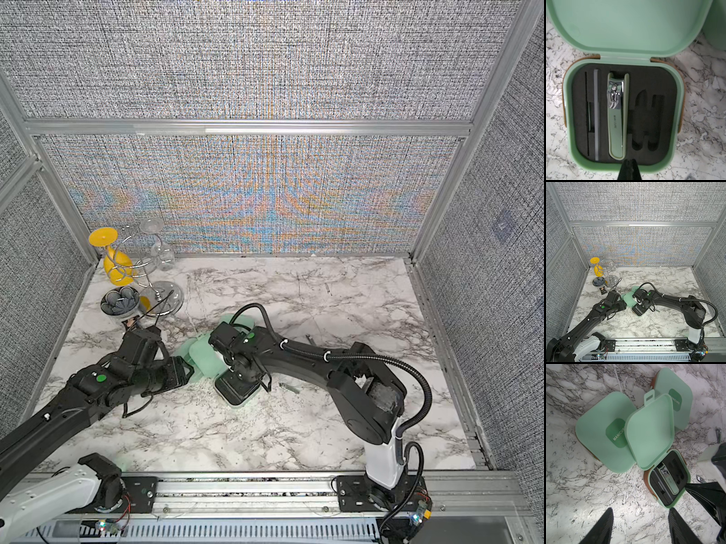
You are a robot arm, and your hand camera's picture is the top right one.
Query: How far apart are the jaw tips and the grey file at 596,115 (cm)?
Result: 5.5
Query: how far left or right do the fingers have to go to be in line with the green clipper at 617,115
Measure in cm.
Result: left by 1.4
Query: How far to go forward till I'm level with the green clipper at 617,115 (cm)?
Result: 3.5
